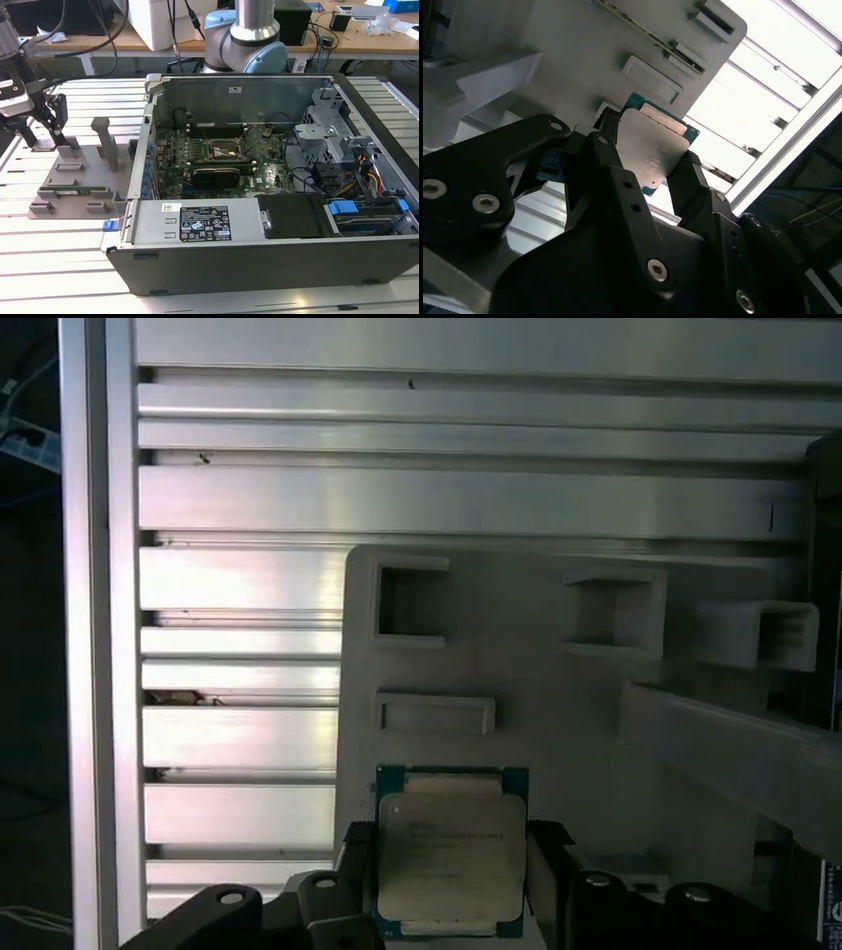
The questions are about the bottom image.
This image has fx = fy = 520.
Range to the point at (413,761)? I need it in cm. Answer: Approximately 25.8 centimeters
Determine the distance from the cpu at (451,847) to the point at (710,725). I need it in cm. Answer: Approximately 10.7 centimeters
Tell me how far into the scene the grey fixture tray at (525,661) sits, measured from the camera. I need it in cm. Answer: Approximately 25.8 centimeters
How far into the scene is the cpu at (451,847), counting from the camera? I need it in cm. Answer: Approximately 14.9 centimeters
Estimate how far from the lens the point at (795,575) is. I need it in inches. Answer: Approximately 10.4 inches
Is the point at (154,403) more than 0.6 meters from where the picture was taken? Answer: No
